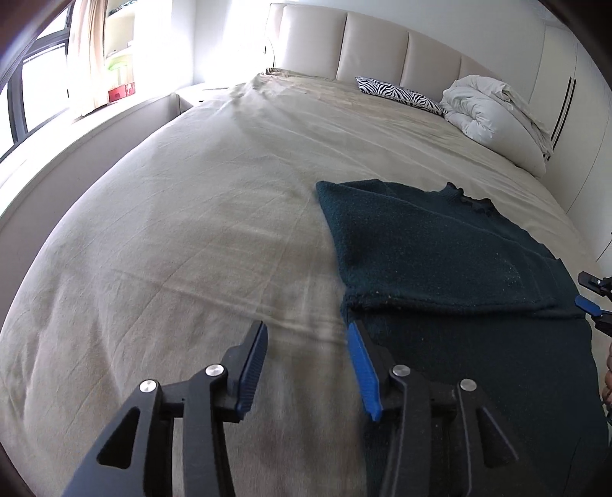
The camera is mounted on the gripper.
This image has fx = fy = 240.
Find the real distance, not the image one, between the surface at x=154, y=417 and the zebra-print pillow seen at x=402, y=94. (in m) Answer: A string stretched from the surface at x=154, y=417 to the zebra-print pillow seen at x=402, y=94 would measure 1.634 meters.
How far is the bed sheet seen at x=172, y=229 to the surface at x=500, y=307? (in m) Answer: distance from the bed sheet seen at x=172, y=229 to the surface at x=500, y=307 is roughly 0.313 meters
Could you tell me how far apart the surface at x=153, y=93 and the surface at x=361, y=92 really are? (in m) Answer: A straight line from the surface at x=153, y=93 to the surface at x=361, y=92 would be 1.345 meters long.
The surface at x=419, y=154 and the surface at x=329, y=342: distance? (in m) Answer: In the real scene, the surface at x=419, y=154 and the surface at x=329, y=342 are separated by 0.465 meters, point to point.
Please identify which of the surface at x=500, y=307 and the zebra-print pillow seen at x=402, y=94 is nearest the camera. Answer: The nearer to the camera, of the surface at x=500, y=307 and the zebra-print pillow seen at x=402, y=94, is the surface at x=500, y=307.
What is the distance between the camera and the surface at x=419, y=154? (in m) Answer: The camera sees the surface at x=419, y=154 at a depth of 0.426 meters.
Is the bed sheet seen at x=172, y=229 more remote from the camera than the surface at x=249, y=313? (yes/no) Answer: yes
Say the depth of the surface at x=153, y=93. (in m) Answer: The picture puts the surface at x=153, y=93 at a depth of 0.980 meters.
